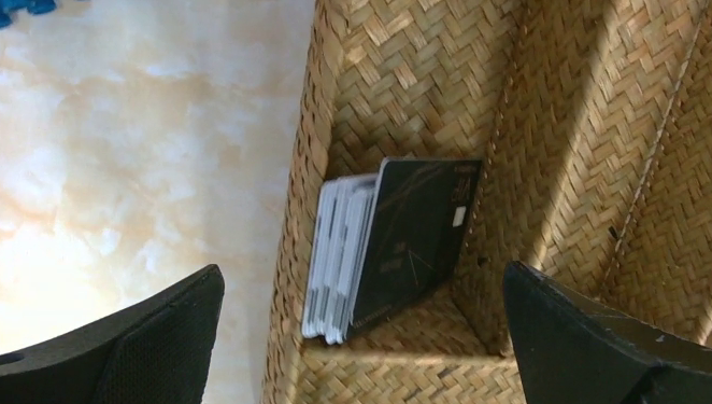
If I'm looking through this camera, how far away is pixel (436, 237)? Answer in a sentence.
From the viewpoint of this photo, pixel (436, 237) is 190 mm away.
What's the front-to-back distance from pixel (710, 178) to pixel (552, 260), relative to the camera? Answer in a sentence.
Along the optical axis, pixel (552, 260) is offset behind pixel (710, 178) by 41 mm.
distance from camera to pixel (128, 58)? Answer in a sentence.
From where the picture was taken, pixel (128, 58) is about 178 mm away.
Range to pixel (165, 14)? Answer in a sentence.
Measured from the camera, pixel (165, 14) is 176 mm away.
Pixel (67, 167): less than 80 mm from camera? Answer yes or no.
no
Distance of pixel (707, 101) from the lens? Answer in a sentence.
The distance between the camera and pixel (707, 101) comes out to 198 mm.
